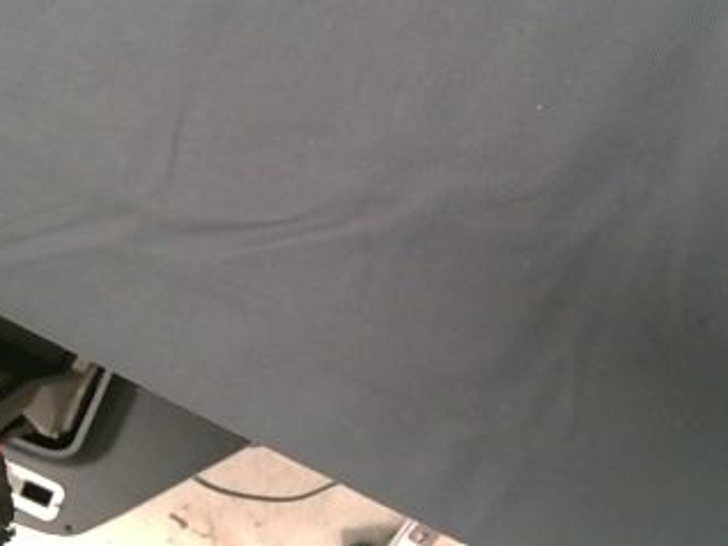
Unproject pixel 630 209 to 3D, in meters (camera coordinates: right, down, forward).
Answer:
(0.095, -0.023, 0.313)

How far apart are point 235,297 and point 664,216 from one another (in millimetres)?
161

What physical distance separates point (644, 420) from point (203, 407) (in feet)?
0.568

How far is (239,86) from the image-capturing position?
310 mm

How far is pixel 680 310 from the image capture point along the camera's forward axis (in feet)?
1.066

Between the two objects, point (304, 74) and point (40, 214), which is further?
point (40, 214)

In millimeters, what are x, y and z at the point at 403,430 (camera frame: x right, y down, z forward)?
(15, 62, 351)

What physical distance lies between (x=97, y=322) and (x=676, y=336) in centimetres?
22.2

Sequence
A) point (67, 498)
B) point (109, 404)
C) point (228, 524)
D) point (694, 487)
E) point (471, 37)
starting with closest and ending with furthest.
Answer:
point (471, 37)
point (694, 487)
point (109, 404)
point (67, 498)
point (228, 524)

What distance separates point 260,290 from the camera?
0.337 m

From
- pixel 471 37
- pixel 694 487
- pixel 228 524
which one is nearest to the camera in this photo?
pixel 471 37

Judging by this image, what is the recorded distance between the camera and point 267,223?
0.327 m

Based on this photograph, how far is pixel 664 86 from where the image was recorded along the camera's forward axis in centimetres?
29.6

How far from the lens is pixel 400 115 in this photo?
30.9 centimetres

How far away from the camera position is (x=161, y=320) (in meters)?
0.344

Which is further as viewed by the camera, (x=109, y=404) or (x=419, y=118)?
(x=109, y=404)

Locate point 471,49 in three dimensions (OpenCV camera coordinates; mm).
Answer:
(37, -77, 299)

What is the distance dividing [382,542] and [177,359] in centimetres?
121.7

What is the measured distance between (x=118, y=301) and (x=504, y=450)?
0.162 metres

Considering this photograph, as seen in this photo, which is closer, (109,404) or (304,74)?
(304,74)

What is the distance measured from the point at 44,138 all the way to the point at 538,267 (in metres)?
0.187

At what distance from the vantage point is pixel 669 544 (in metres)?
0.360

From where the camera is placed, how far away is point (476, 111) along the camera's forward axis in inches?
12.05
